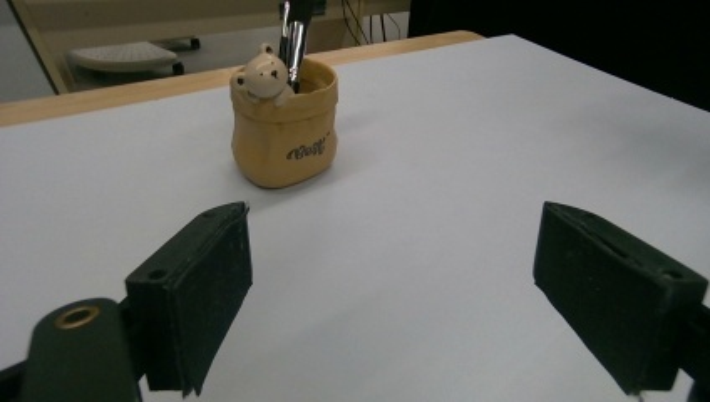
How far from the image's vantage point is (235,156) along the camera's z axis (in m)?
0.284

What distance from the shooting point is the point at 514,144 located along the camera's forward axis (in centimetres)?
37.1

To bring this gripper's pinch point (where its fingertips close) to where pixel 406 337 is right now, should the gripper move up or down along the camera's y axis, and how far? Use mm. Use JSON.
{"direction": "down", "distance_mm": 69}

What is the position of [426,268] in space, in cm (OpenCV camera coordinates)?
(4.7, 4.5, 24.2)

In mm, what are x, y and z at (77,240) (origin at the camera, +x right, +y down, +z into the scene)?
(-182, 26, 236)

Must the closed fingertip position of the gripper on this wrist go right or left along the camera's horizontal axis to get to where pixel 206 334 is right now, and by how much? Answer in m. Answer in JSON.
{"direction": "left", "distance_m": 0.040}

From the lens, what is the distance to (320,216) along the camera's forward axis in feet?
0.886

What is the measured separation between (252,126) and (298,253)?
0.312ft

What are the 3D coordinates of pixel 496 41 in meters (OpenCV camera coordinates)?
(0.240, -0.273, 0.617)

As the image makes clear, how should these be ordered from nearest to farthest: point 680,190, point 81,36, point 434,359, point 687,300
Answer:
point 687,300
point 434,359
point 680,190
point 81,36

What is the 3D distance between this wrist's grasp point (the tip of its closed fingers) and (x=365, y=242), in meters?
0.144

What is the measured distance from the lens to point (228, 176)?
11.64 inches

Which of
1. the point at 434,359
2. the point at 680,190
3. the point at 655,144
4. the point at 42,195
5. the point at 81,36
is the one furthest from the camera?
the point at 81,36

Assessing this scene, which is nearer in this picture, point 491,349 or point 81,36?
point 491,349

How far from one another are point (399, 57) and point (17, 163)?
442 mm

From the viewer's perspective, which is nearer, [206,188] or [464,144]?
[206,188]

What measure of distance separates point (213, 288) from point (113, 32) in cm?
144.7

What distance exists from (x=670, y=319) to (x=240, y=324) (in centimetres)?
19.0

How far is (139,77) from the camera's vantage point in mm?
1680

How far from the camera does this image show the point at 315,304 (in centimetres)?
21.6

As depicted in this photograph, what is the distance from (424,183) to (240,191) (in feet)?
0.495

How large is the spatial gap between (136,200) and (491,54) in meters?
0.529

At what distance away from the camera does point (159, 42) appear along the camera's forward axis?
194.1cm

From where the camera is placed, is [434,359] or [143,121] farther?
[143,121]

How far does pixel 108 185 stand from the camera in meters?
0.276

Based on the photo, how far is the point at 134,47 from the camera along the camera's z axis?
64.37 inches

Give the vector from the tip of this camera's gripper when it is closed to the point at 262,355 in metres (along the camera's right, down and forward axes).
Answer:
(-0.059, 0.074, 0.077)
